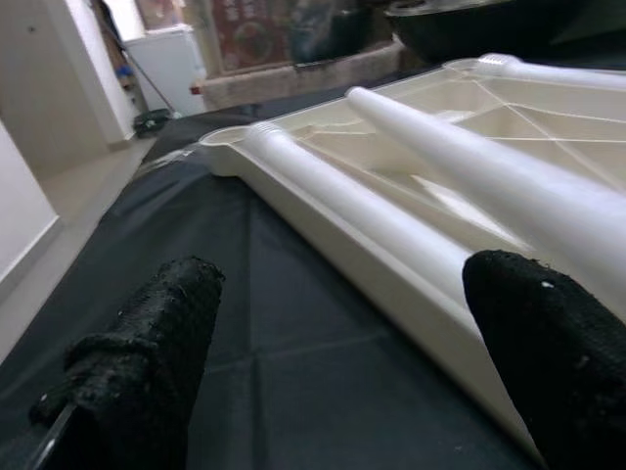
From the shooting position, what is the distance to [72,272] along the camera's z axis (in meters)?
0.30

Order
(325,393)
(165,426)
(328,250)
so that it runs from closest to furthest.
(165,426) < (325,393) < (328,250)

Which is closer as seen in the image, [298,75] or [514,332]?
[514,332]

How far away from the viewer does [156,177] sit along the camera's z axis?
446mm

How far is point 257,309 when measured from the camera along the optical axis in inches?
8.88

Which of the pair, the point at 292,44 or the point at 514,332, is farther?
the point at 292,44

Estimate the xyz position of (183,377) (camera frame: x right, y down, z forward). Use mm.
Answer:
(-24, 25, 72)

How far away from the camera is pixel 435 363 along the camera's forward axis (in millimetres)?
175

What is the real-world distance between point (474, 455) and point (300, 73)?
97.2 cm

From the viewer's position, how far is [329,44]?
0.97 metres

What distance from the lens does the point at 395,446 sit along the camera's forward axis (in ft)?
0.48

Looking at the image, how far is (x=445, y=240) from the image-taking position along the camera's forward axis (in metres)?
0.19

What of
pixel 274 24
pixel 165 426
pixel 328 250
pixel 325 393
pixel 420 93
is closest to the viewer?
pixel 165 426

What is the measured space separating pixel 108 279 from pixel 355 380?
197 mm

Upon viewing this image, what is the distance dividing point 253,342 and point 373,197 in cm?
10.4

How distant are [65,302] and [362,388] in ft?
0.69

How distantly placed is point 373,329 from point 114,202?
0.32 meters

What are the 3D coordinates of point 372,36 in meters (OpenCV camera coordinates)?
(0.135, -0.510, 1.027)

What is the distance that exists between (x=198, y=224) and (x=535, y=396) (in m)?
0.29

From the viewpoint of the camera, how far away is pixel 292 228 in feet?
0.97

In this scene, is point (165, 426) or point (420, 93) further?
point (420, 93)

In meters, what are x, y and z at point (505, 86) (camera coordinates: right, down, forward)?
(0.186, -0.150, 0.404)

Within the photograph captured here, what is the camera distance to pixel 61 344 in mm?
228
